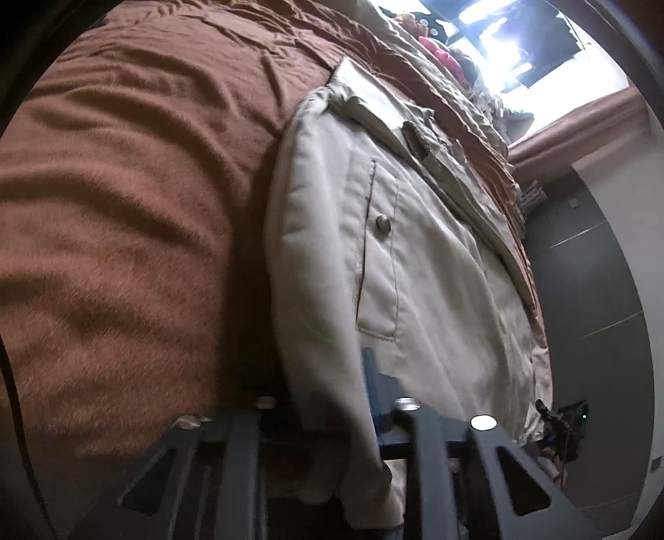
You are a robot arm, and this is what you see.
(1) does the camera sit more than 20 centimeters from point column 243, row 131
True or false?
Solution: false
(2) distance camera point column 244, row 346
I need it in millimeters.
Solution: The depth is 103 millimeters.
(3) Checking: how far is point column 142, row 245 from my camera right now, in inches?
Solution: 3.3 inches.
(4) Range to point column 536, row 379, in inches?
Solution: Around 14.4 inches.
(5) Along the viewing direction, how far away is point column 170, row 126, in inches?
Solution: I'd estimate 4.2 inches.
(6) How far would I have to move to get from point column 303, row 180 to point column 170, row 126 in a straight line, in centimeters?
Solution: Close to 9.3 centimeters.
